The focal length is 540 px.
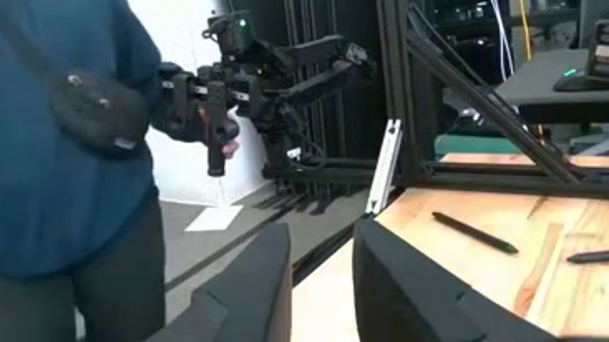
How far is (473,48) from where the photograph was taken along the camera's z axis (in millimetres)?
3642

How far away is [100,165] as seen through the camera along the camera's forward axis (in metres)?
0.73

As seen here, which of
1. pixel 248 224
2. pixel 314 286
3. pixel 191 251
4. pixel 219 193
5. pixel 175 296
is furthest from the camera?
pixel 219 193

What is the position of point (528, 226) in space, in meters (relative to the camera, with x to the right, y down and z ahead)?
(0.264, 0.065, 0.657)

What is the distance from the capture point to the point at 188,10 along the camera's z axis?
3.20m

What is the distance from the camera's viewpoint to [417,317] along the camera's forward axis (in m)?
0.07

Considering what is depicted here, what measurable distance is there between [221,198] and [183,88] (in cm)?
270.1

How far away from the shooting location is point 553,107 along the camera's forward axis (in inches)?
40.68

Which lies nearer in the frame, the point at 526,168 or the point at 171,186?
the point at 526,168

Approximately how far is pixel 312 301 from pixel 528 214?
310 millimetres

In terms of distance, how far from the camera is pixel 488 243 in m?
0.63

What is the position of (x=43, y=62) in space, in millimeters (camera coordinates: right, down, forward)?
(-335, -139, 660)

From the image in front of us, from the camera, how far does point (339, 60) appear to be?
1.05m

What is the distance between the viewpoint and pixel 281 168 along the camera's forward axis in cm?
98.0

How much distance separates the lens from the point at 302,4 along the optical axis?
297.2cm

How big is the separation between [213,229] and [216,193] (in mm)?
407

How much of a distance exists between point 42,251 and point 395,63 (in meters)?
0.56

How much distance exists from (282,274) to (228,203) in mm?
3449

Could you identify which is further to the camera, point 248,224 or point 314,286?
point 248,224

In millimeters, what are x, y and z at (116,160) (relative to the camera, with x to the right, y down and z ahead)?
(-271, -16, 755)

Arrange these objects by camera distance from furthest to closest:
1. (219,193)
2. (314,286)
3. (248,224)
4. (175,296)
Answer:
(219,193) → (248,224) → (175,296) → (314,286)

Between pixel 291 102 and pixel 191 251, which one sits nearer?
pixel 291 102

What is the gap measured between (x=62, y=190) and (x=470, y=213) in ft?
1.78
